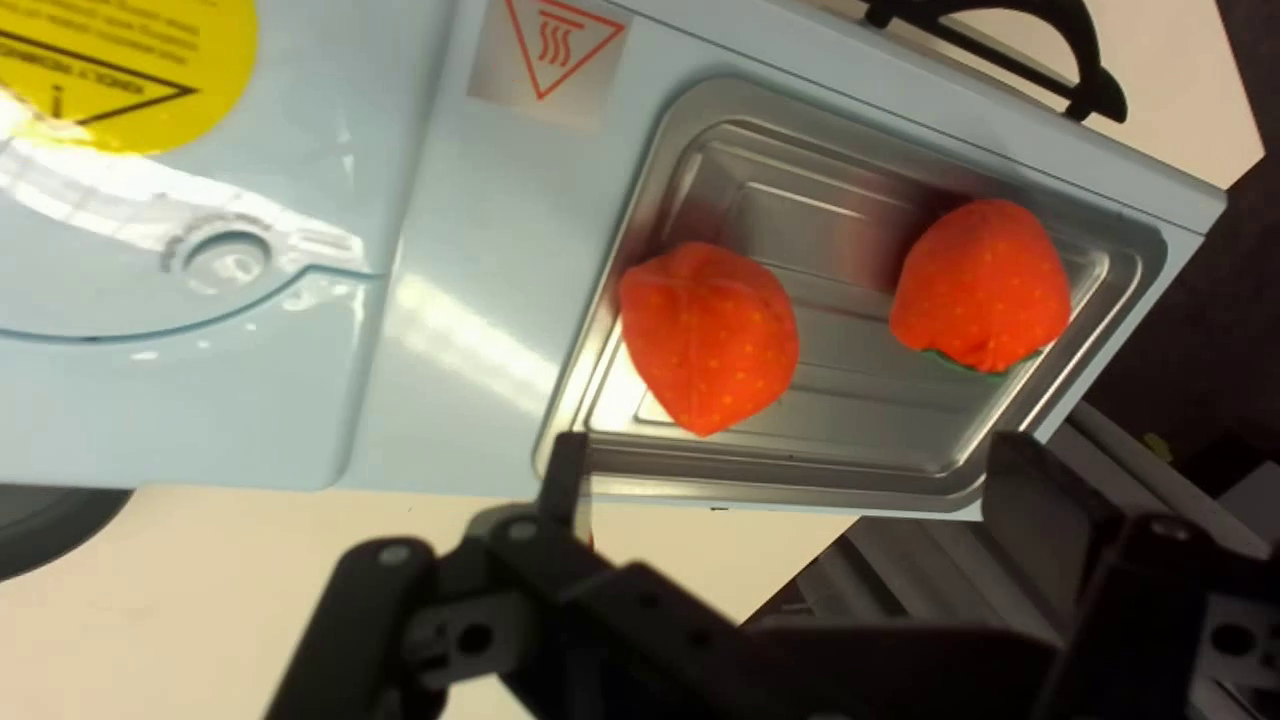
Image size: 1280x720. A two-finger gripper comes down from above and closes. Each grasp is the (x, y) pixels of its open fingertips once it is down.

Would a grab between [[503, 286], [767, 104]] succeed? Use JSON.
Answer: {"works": false, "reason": "misses"}

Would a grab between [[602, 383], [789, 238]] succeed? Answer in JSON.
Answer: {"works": true}

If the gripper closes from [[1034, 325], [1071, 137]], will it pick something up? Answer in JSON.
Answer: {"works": false, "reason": "slips"}

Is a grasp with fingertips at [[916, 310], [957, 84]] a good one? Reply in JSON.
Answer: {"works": false, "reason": "finger_hits_object"}

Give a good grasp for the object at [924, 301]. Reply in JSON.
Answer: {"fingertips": [[883, 363], [1041, 178]]}

